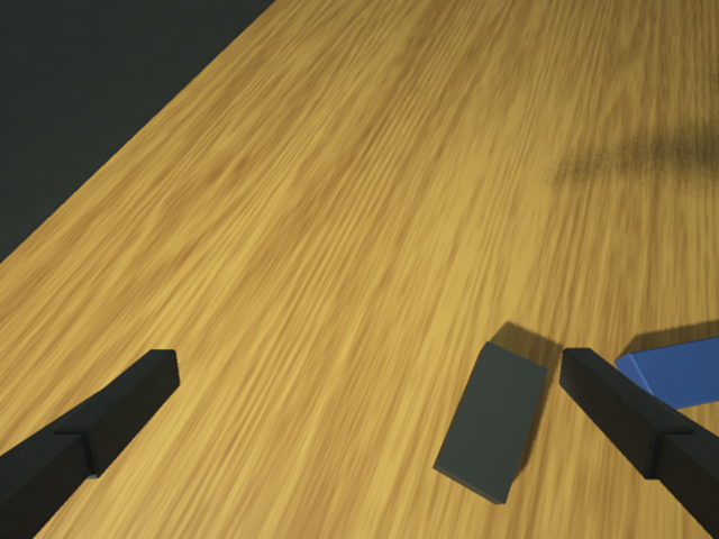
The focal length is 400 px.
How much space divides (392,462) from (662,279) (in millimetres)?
270

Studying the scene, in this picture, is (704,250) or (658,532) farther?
(704,250)

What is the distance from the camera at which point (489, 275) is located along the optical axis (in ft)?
1.11

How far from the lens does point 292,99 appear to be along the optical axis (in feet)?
1.55

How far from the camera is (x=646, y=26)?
1.730 feet

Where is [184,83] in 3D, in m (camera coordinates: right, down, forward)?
(-0.902, -0.960, 2.042)

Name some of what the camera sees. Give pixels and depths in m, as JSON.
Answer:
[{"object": "block", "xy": [491, 423], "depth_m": 0.255}]

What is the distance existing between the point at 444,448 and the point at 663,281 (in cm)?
24.0

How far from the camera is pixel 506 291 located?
331 millimetres

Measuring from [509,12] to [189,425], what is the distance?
2.095 ft

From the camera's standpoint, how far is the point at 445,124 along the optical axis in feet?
1.44

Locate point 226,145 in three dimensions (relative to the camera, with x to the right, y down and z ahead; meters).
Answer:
(-0.146, -0.136, 0.434)

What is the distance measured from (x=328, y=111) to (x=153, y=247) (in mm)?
243

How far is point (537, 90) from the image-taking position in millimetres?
465

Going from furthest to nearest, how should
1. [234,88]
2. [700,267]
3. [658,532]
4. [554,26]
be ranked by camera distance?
[554,26], [234,88], [700,267], [658,532]

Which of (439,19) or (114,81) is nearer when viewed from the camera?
(439,19)

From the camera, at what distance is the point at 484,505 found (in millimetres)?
252

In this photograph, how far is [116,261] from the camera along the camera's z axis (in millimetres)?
359
